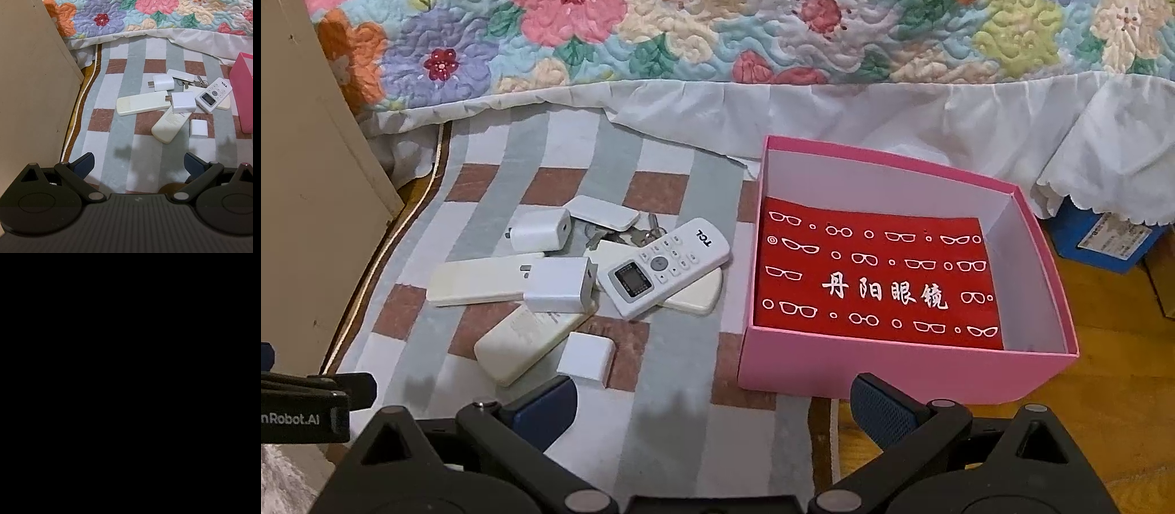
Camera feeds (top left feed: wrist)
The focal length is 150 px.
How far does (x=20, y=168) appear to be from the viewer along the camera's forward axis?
0.24m

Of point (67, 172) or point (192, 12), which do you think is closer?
point (67, 172)

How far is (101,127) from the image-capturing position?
0.39m

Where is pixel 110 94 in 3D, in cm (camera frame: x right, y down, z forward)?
(-4.7, -9.7, 42.7)

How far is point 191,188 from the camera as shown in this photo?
0.213 feet

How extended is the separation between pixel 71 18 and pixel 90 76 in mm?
222

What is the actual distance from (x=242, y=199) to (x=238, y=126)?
1.181ft

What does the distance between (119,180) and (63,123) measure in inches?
8.74

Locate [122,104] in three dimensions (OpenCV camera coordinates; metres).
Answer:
(-0.010, -0.060, 0.384)

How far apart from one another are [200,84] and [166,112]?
0.492 ft

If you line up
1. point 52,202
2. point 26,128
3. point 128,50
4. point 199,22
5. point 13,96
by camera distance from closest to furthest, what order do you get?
point 52,202
point 13,96
point 26,128
point 199,22
point 128,50

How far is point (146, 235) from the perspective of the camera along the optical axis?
0.04 m

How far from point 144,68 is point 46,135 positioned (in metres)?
0.35

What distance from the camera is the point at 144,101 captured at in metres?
0.37

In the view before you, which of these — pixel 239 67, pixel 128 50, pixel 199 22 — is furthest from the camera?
pixel 128 50

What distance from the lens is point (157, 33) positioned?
408 millimetres

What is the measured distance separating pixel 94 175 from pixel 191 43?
49.8 centimetres

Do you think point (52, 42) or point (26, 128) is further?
point (52, 42)

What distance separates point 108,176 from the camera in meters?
0.33

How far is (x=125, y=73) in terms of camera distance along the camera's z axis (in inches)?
17.73

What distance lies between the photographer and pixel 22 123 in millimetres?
246

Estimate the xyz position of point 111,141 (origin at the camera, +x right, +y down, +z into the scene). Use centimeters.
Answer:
(-3.8, 3.7, 36.5)

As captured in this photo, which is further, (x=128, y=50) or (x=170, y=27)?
(x=128, y=50)
